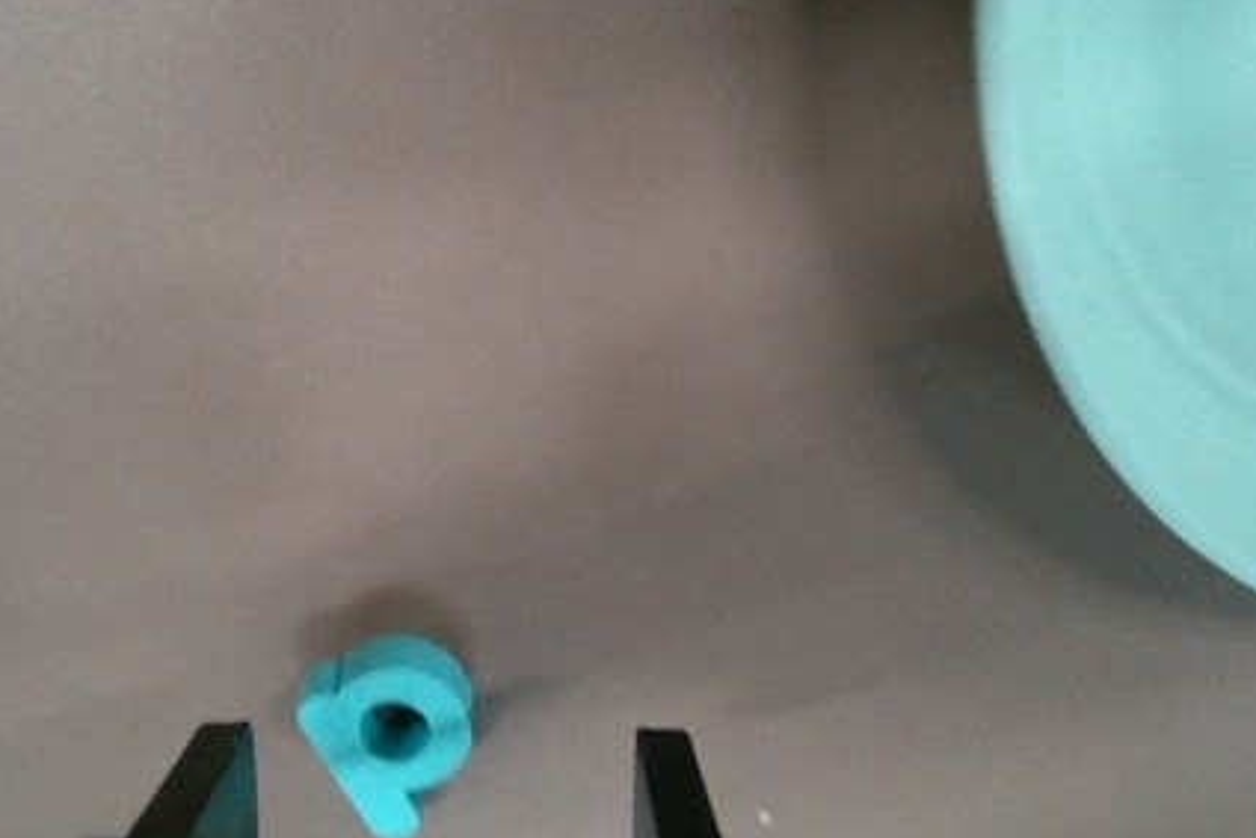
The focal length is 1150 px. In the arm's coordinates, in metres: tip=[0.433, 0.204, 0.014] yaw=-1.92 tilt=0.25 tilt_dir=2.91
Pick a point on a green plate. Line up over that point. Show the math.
Green plate: at (1233, 158)
Going straight down, the gripper lands at: (451, 733)
Gap right in the picture: about 0.105 m
Gap up in the picture: about 0.087 m
Picture right, in the arm's axes = (cos(yaw), sin(yaw)) = (cos(-1.92), sin(-1.92)) = (-0.342, -0.940)
Picture up, in the arm's axes = (-sin(yaw), cos(yaw)) = (0.940, -0.342)
Move = gap right * picture right + gap up * picture up = 0.105 * (-0.342, -0.940) + 0.087 * (0.940, -0.342) = (0.046, -0.128) m
New position = tip + move = (0.433, 0.204) + (0.046, -0.128) = (0.479, 0.076) m
Length of the move = sqrt(0.046^2 + (-0.128)^2) = 0.136 m
Lined up to begin with (within 0.02 m)? 0.136 >= 0.02, so no
